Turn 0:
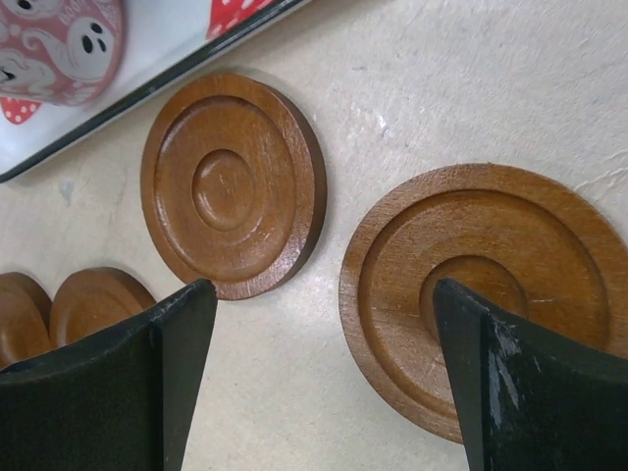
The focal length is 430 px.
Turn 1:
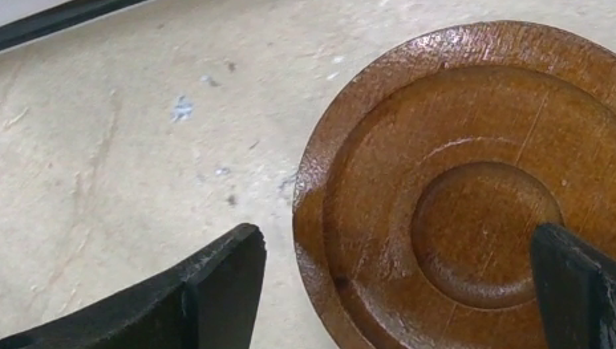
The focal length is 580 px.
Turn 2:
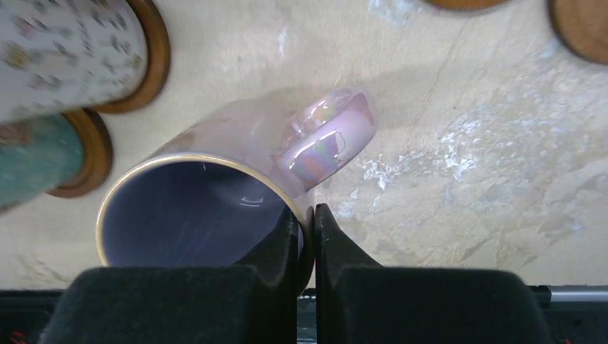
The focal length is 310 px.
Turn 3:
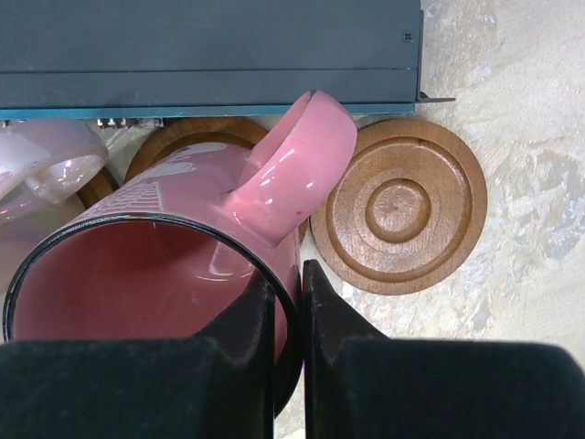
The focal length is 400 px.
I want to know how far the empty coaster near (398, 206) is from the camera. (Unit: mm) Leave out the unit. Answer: 244
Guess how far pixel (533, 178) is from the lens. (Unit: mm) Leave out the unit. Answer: 252
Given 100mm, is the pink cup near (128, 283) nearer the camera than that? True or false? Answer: False
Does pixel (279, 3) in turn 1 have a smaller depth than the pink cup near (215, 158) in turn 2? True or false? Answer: False
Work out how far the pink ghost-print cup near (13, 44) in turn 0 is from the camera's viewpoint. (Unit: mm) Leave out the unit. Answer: 194
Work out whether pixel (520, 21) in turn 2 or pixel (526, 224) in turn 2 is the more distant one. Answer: pixel (526, 224) in turn 2
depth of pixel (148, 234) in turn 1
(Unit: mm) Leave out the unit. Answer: 200
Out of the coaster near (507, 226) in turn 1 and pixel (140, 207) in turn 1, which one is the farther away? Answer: pixel (140, 207) in turn 1
